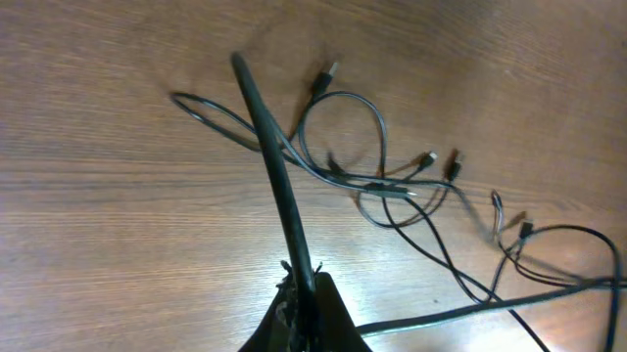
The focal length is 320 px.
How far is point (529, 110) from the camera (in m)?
0.412
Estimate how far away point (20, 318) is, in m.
0.219
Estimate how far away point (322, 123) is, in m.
0.285
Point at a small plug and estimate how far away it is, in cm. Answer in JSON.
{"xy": [325, 76], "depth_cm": 27.1}
